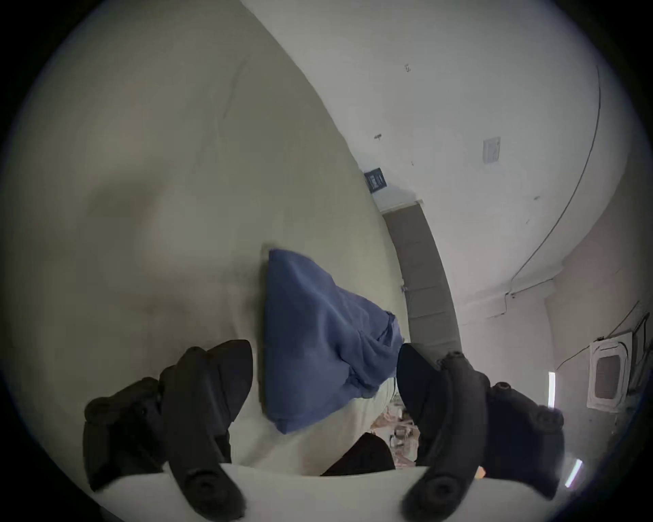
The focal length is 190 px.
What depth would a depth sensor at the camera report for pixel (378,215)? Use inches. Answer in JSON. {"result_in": 41.4}
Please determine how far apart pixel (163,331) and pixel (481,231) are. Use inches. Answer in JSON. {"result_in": 95.5}
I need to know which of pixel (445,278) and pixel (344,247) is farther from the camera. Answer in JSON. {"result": "pixel (445,278)"}
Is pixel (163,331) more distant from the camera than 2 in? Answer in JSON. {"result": true}
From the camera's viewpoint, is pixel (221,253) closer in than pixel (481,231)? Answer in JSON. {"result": true}
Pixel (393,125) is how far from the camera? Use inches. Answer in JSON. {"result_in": 32.6}
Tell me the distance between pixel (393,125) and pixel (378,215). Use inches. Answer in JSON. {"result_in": 20.8}
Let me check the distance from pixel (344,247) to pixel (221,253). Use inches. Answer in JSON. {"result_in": 10.8}
